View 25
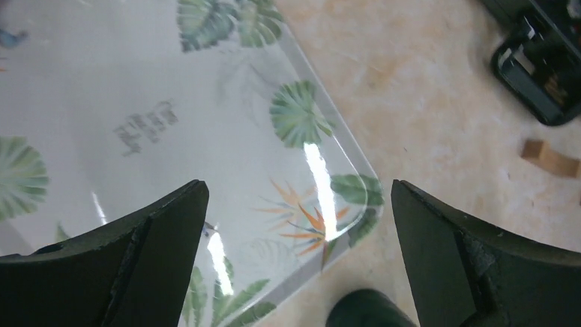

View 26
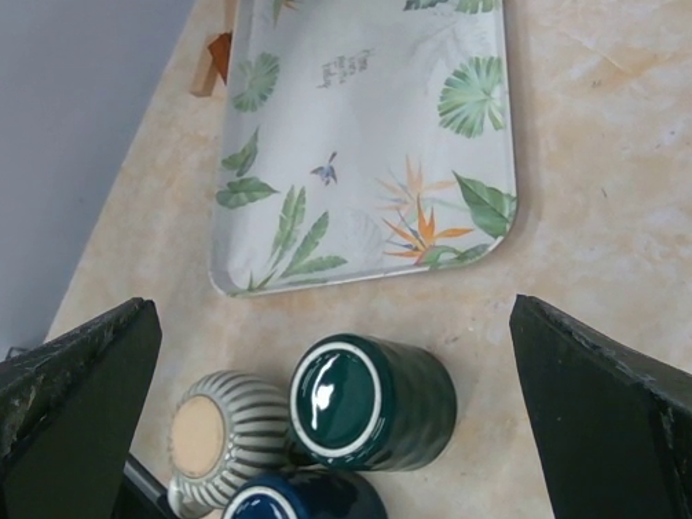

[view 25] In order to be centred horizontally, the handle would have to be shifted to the left.
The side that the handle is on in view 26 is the left.
